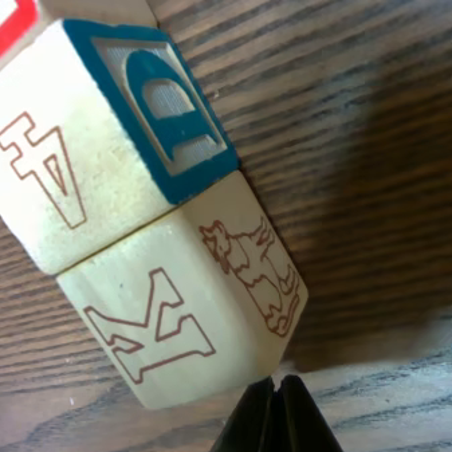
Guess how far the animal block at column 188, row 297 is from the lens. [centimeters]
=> 6.8 cm.
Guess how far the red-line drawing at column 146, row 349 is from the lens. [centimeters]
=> 7.4 cm.
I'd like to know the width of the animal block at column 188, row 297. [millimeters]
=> 38 mm.
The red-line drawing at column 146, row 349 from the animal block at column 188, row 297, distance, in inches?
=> 0.6 in.
